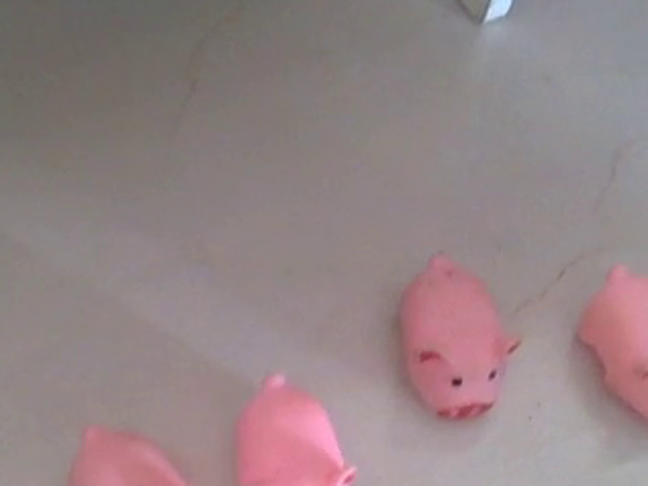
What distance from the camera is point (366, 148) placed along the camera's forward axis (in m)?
0.310

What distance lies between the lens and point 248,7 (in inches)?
13.49

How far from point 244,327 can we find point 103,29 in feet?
0.483

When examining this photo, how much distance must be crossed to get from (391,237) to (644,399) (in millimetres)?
97

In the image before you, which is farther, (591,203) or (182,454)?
(591,203)

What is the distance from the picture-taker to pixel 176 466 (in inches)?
9.50

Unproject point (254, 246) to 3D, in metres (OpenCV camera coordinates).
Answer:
(-0.025, 0.001, 0.284)

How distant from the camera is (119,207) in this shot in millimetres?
287

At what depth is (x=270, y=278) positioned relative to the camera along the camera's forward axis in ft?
0.912

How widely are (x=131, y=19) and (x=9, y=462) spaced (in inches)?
7.44

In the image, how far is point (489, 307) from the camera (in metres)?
0.253

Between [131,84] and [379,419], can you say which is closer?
[379,419]

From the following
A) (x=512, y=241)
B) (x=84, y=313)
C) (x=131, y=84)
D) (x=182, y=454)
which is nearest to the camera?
(x=182, y=454)

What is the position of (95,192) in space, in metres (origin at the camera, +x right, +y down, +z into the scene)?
(-0.084, -0.018, 0.290)

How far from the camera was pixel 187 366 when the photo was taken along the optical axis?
258 millimetres

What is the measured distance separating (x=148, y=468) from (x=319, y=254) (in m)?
0.101

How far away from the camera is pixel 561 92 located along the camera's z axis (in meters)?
0.331

